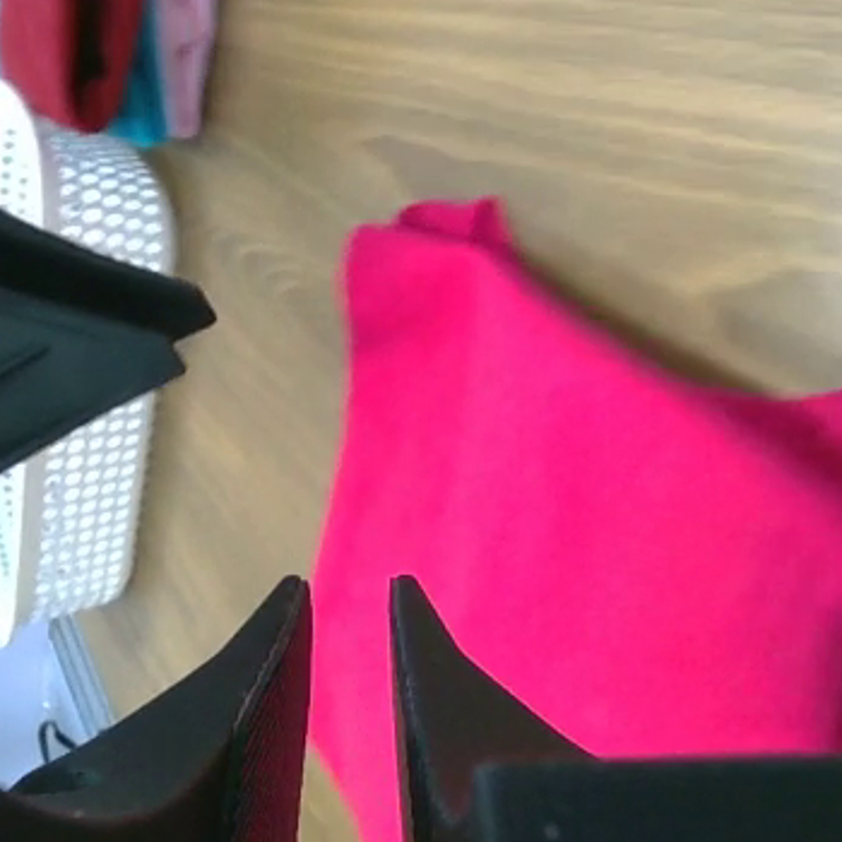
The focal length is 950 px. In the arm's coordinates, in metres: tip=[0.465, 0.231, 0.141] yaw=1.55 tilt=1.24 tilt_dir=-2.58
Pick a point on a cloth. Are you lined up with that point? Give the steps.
Cloth: at (696, 571)
Spot straight below the gripper: (763, 565)
Offset right in the picture ≈ -0.020 m
Offset up in the picture ≈ -0.002 m
Picture right, in the arm's axes = (cos(yaw), sin(yaw)) = (cos(1.55), sin(1.55)) = (0.021, 1.000)
Picture up, in the arm's axes = (-sin(yaw), cos(yaw)) = (-1.000, 0.021)
Move = offset right · picture right + offset up · picture up = -0.020 · (0.021, 1.000) + (-0.002) · (-1.000, 0.021) = (0.002, -0.020) m
New position = tip + move = (0.465, 0.231) + (0.002, -0.020) = (0.467, 0.211) m
Length of the move = √(0.002² + (-0.020)²) = 0.02010 m
Lined up (within 0.02 m)? 0.02010 ≥ 0.02, so no
